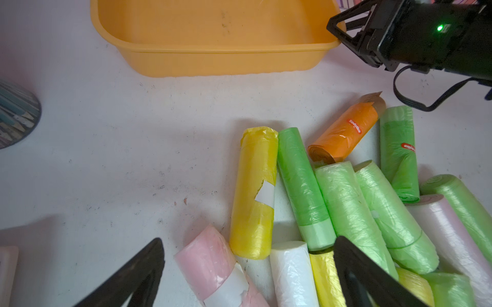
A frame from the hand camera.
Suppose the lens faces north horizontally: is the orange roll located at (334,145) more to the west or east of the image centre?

east

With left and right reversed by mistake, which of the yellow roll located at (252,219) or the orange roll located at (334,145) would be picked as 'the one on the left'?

the orange roll

